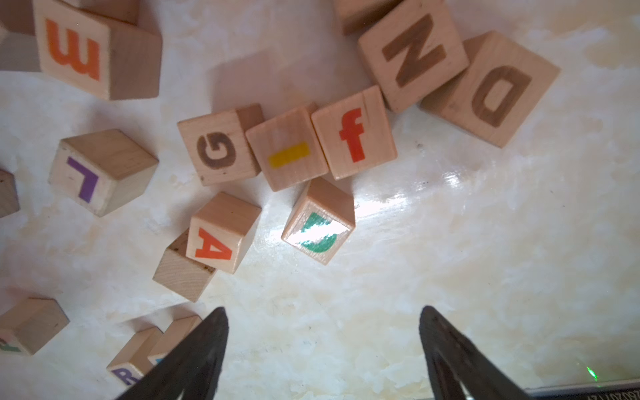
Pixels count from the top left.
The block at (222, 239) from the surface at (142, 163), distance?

about 6.5 centimeters

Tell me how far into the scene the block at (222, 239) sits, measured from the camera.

about 12.1 centimeters

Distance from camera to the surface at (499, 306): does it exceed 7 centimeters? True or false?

true

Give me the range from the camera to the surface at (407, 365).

about 19.3 centimeters

